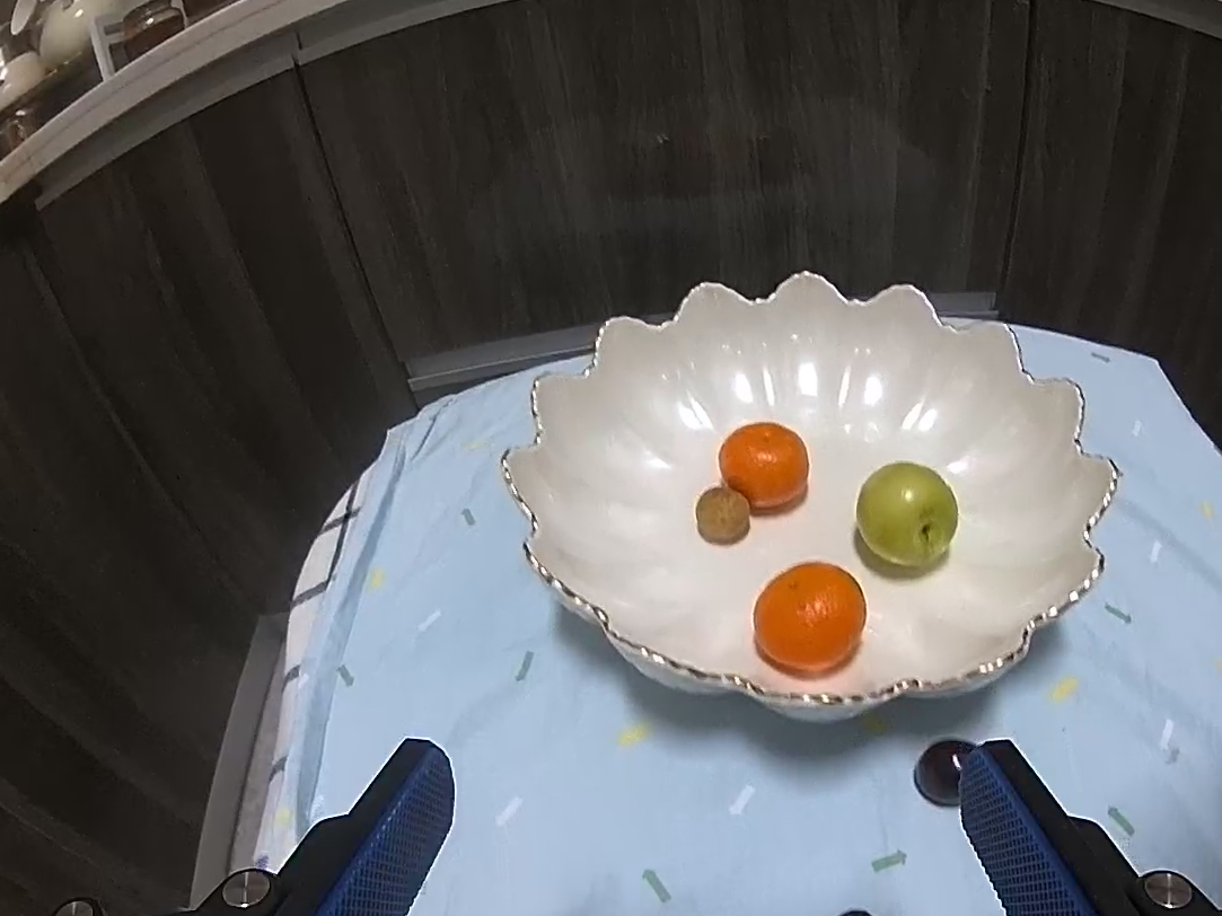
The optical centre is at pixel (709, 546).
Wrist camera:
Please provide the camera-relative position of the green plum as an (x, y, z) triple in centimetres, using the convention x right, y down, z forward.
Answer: [9.0, -2.6, 30.2]
